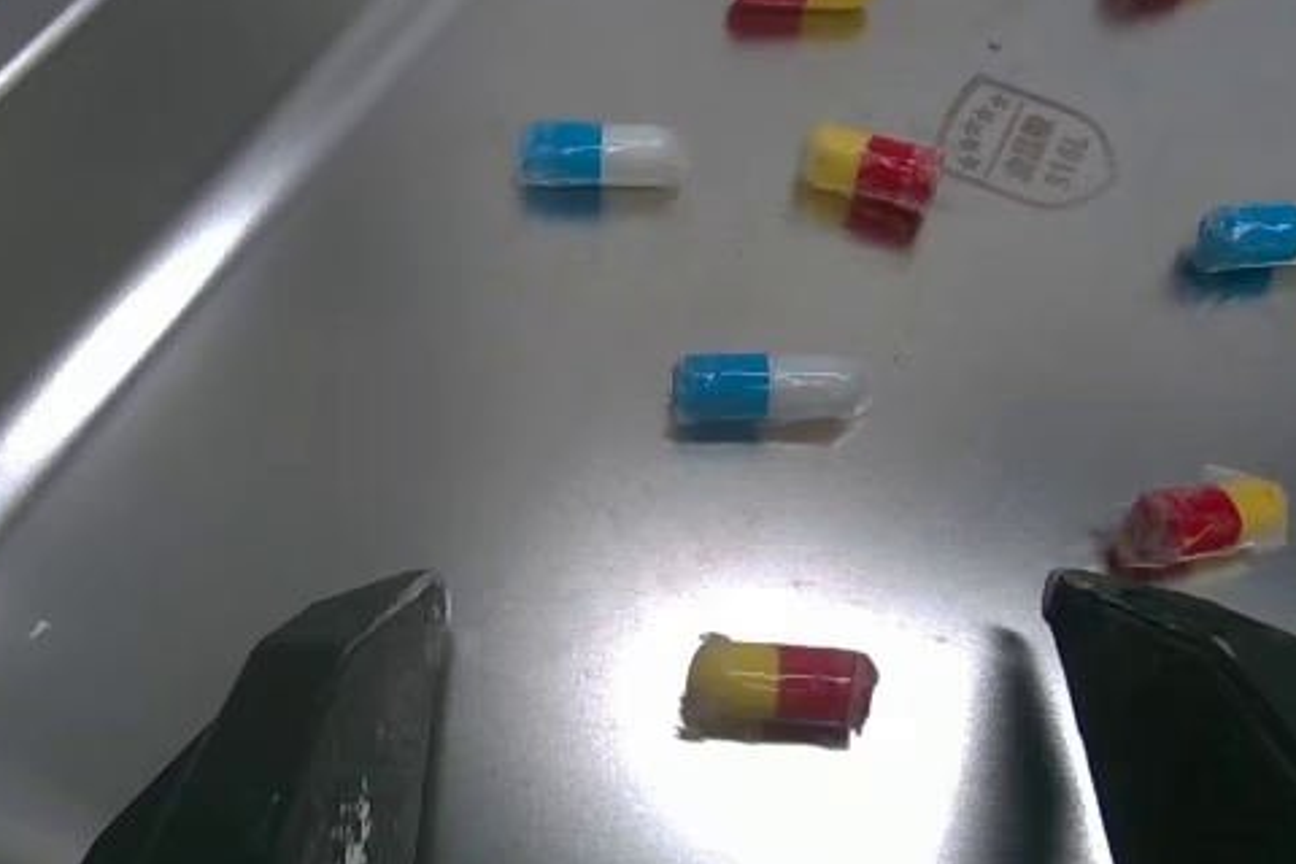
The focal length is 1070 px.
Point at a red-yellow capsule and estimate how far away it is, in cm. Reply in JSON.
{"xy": [778, 681], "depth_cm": 10.2}
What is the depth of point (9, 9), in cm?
11.4
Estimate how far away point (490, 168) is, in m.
0.133
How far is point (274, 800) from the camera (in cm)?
6.3
